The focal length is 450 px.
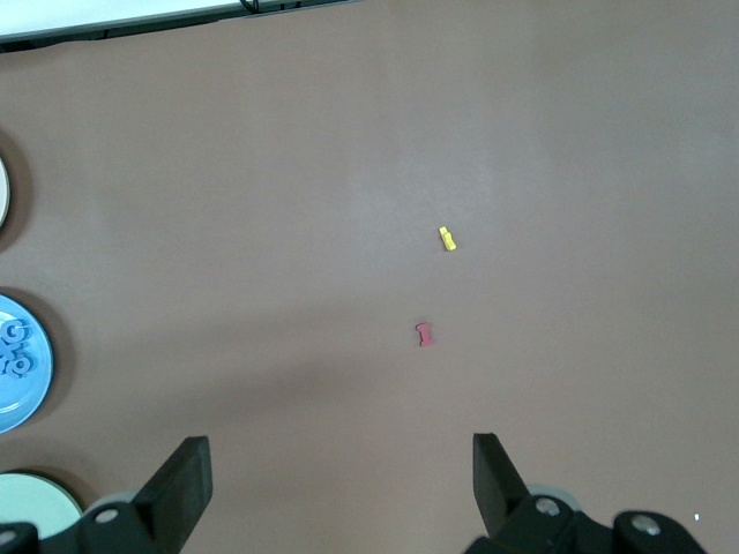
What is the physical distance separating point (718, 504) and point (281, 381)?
667 mm

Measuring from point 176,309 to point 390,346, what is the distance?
30.1cm

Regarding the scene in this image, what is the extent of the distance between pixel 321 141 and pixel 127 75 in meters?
0.272

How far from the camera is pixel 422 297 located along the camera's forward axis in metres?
0.624

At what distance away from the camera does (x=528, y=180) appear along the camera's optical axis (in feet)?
2.029

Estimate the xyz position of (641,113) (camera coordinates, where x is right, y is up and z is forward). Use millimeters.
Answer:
(375, 230, 616)

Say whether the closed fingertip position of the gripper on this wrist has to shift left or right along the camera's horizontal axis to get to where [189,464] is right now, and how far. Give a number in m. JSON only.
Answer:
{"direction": "left", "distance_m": 0.043}

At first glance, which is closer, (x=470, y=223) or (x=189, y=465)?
(x=189, y=465)

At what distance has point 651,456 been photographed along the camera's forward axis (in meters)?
0.648

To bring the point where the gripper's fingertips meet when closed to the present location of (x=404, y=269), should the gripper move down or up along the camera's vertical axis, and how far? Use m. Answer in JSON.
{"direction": "up", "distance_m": 0.073}

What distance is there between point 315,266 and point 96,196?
1.018 feet

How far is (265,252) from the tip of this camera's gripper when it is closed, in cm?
47.8

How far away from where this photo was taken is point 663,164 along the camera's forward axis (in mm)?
622

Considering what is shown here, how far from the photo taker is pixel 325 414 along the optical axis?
24.73 inches

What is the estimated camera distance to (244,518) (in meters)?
0.634

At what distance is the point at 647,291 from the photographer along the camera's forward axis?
0.633 metres

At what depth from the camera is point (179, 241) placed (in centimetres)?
60.7

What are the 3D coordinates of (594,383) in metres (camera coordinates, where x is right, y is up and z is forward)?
(0.319, -0.151, 0.639)

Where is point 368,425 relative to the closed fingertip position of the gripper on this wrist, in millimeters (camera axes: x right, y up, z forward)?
(6, -147, 467)

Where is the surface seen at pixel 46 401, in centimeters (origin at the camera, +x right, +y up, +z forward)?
(-45.2, -17.0, 61.4)

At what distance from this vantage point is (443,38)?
60.2 centimetres

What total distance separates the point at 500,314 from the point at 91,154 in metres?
0.600

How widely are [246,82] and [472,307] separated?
0.435 metres

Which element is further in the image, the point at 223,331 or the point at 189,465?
the point at 223,331
